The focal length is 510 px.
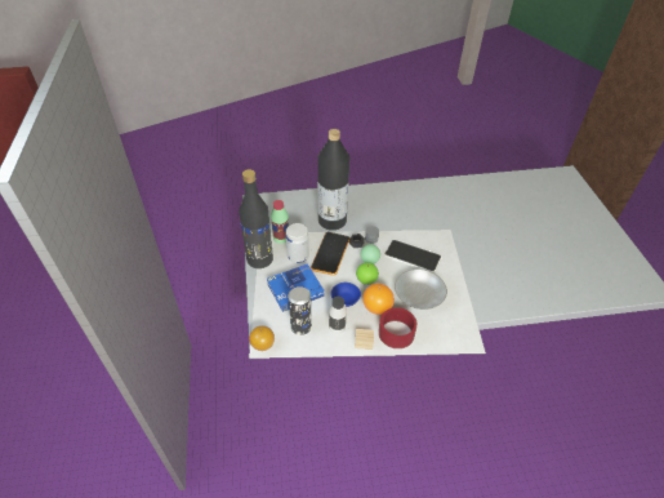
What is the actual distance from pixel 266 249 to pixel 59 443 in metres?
1.236

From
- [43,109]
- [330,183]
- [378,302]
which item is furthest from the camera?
[330,183]

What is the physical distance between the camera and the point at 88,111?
46.90 inches

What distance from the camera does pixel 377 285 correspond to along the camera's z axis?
1281 mm

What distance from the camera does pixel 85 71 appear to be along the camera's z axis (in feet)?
3.953

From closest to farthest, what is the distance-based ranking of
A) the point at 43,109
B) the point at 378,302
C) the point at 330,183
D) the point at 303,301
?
the point at 43,109 < the point at 303,301 < the point at 378,302 < the point at 330,183

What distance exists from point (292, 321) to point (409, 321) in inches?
11.55

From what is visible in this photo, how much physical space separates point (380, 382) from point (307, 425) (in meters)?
0.353

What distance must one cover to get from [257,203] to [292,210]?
12.70 inches

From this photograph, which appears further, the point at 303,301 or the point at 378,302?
the point at 378,302

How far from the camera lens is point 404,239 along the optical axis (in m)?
1.501

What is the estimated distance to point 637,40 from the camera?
93.28 inches

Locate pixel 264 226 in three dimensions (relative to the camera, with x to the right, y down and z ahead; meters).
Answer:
(-0.174, -0.058, 1.313)

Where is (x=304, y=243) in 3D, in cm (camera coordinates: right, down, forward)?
(-7.4, -1.5, 137.7)

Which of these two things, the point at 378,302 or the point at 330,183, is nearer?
the point at 378,302

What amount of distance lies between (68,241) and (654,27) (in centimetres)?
249.3

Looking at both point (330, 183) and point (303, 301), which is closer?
point (303, 301)

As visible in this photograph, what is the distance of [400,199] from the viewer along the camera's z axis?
162.9cm

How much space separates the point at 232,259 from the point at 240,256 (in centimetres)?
4.5

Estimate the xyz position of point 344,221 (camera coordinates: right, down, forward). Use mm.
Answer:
(38, -82, 1526)

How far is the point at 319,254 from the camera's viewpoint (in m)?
1.441

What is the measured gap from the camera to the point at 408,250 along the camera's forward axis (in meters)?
1.457

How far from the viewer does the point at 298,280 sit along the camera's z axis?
134.4cm
